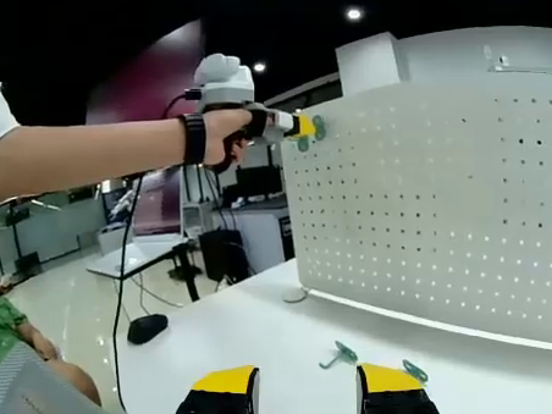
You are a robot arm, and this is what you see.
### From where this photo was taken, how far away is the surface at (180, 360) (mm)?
344

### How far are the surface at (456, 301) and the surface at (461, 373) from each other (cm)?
11.4

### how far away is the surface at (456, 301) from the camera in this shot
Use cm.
29.0

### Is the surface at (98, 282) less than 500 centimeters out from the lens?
yes

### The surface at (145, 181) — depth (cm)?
87.6

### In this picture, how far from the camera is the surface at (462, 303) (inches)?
11.1

